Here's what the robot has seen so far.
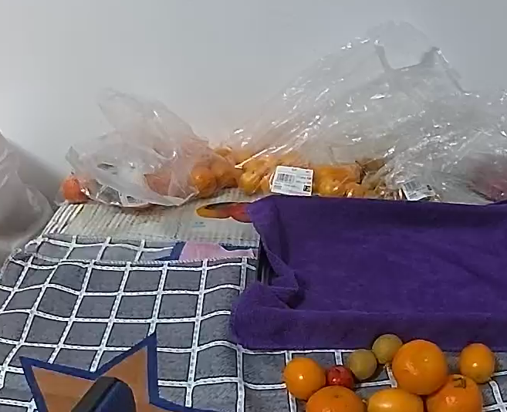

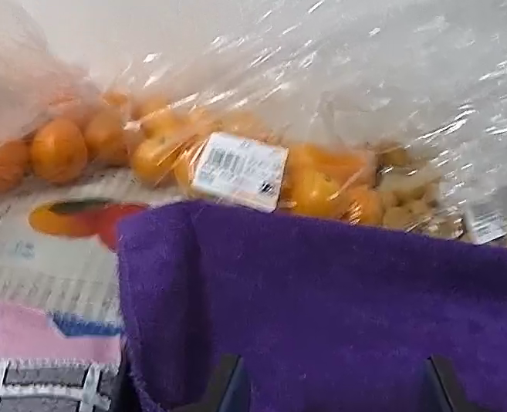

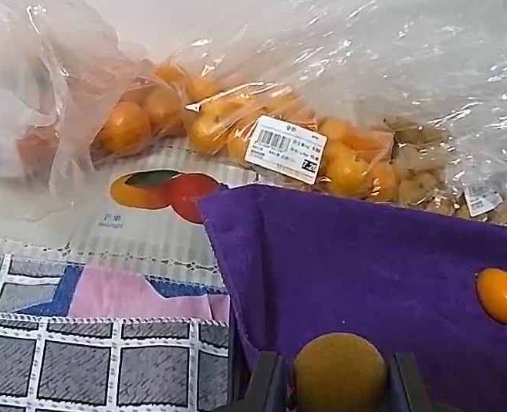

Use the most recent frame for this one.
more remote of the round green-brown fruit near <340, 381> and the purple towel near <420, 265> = purple towel
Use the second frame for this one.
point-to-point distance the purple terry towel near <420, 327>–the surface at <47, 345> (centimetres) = 18
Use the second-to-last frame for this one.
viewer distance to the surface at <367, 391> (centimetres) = 18
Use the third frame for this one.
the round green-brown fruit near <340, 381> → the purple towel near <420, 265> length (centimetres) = 22
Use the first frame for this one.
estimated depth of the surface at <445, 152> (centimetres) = 56
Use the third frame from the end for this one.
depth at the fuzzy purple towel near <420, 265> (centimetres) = 48
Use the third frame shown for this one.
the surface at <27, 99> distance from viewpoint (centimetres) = 22
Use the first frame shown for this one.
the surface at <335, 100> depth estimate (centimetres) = 60
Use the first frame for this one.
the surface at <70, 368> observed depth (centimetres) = 37
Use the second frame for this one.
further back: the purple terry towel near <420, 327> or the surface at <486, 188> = surface at <486, 188>
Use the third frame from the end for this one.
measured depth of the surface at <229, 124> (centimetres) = 69
